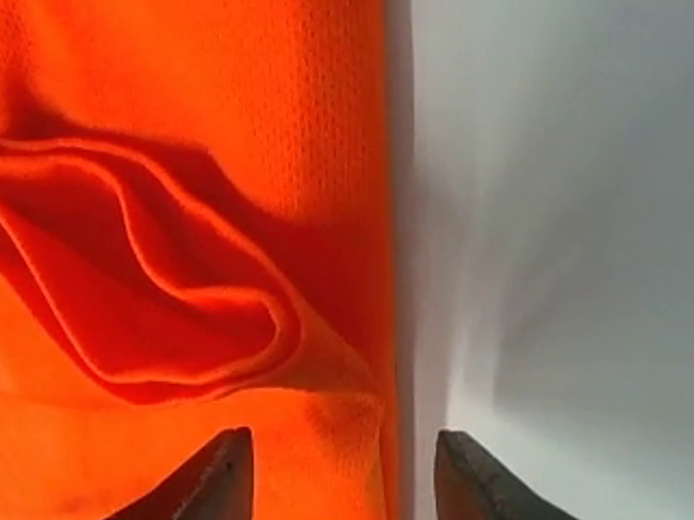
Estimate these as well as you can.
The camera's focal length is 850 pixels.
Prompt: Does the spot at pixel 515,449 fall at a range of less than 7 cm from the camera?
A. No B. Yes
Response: A. No

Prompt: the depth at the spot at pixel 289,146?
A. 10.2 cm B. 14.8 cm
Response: B. 14.8 cm

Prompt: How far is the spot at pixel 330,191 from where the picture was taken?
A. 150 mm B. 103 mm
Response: A. 150 mm

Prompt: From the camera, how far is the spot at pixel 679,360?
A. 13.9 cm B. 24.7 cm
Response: A. 13.9 cm

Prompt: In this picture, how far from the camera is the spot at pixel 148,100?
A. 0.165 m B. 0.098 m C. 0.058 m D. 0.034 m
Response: A. 0.165 m

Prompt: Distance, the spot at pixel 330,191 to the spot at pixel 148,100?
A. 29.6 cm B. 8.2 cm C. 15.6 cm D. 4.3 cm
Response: D. 4.3 cm

